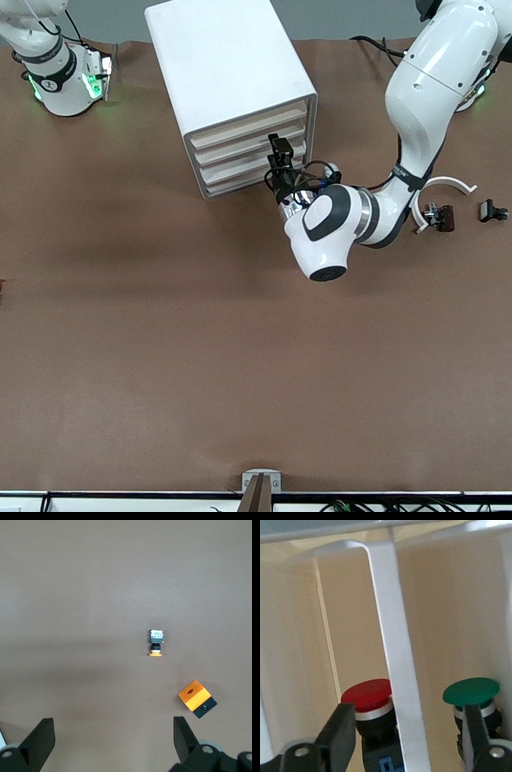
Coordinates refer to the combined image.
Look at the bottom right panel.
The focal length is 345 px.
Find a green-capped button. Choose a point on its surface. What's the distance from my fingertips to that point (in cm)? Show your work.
Where the fingertips would meet: pixel (407, 733), depth ~ 16.4 cm
Green-capped button: pixel (471, 693), depth ~ 22.7 cm
Forward = object depth - fingertip depth = 22.7 - 16.4 = 6.3 cm
Right of the fingertips ~ 3.9 cm
Down from the fingertips ~ -0.3 cm
Distance = sqrt(forward**2 + right**2 + down**2) = sqrt(6.3**2 + 3.9**2 + (-0.3)**2) = 7.4 cm
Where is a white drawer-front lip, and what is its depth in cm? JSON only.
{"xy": [399, 653], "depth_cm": 15.7}
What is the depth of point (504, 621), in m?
0.194
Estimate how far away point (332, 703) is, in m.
0.372
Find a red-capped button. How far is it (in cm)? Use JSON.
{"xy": [368, 699], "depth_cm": 21.5}
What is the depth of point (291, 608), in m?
0.242
